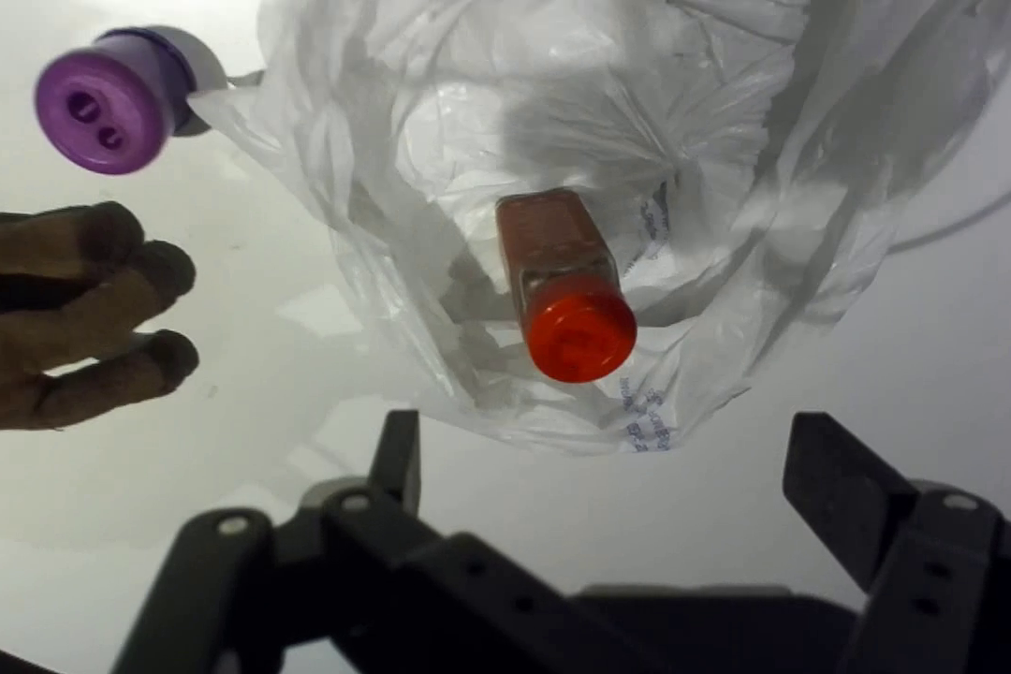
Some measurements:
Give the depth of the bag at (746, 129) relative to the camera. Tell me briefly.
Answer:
Close to 33.0 centimetres.
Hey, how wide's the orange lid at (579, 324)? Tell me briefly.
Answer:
Something like 4.2 centimetres.
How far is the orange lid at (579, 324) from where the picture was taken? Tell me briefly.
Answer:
Depth: 26.3 centimetres.
